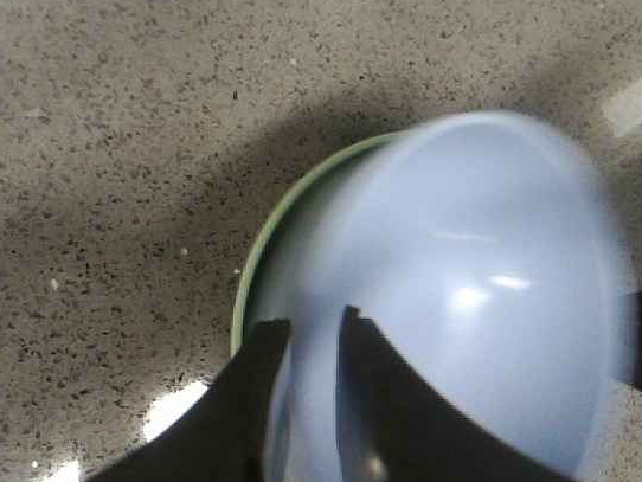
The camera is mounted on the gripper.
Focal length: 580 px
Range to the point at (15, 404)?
Measured from the camera, the point at (15, 404) is 8 in away.
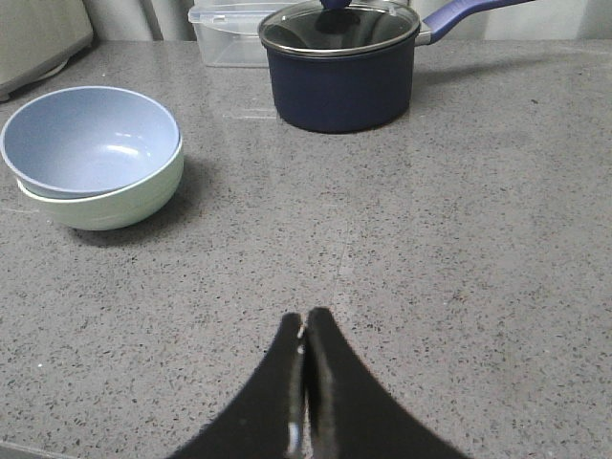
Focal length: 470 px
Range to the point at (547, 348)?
Measured from the camera, the point at (547, 348) is 11 in away.
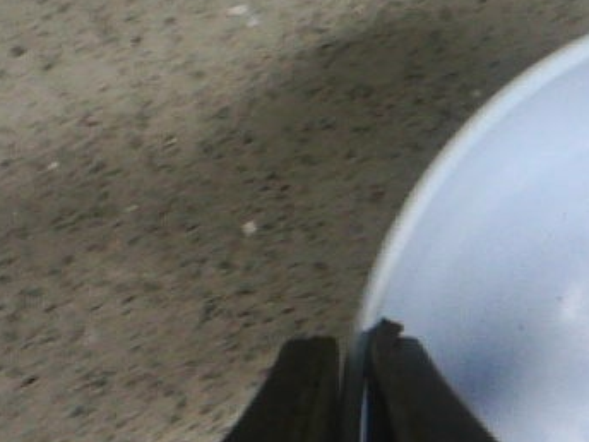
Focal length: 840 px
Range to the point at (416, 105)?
Measured from the camera, the point at (416, 105) is 10 in away.
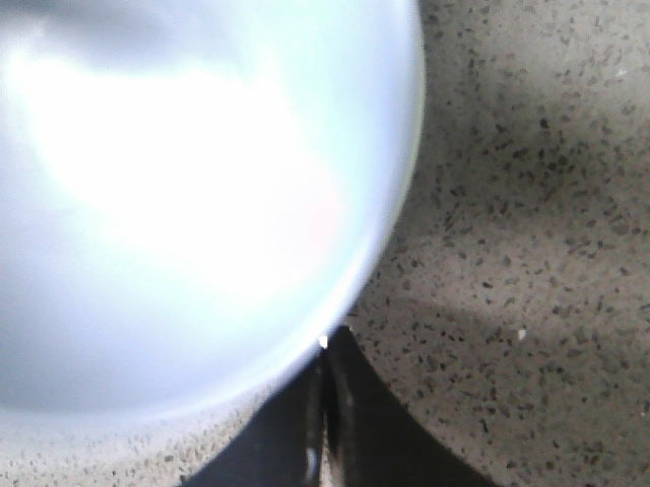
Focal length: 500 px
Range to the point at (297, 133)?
Measured from the camera, the point at (297, 133) is 6 in away.
